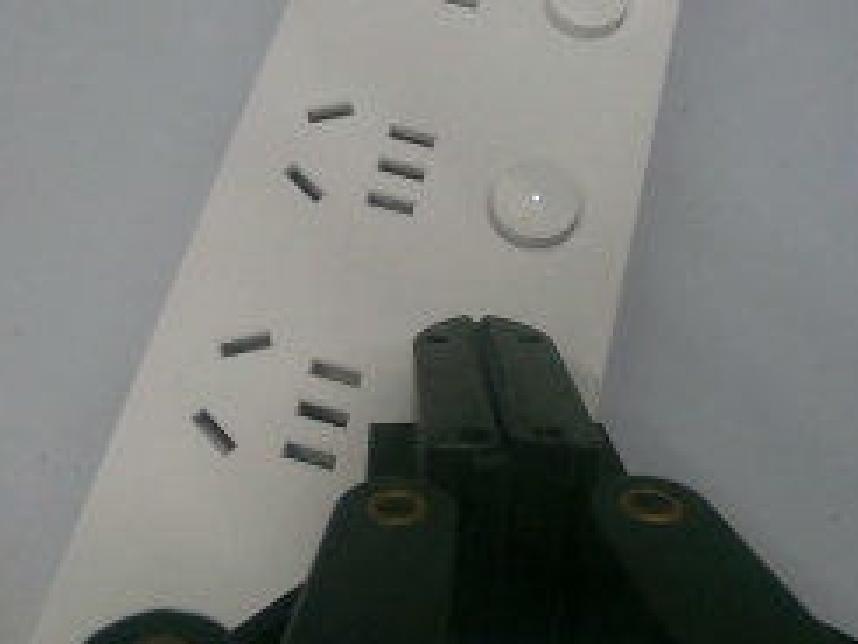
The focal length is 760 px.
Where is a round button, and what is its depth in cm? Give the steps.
Location: (534, 190)
Edges: (492, 204), (579, 204)
Span in the image = 579 - 492 = 87 px
Real span ~ 1.2 cm
Depth = focal length * real span / span in the image = 760 * 1.2 / 87 = 10.5 cm
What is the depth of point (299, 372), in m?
0.096
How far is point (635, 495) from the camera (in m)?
0.072
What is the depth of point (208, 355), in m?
0.097
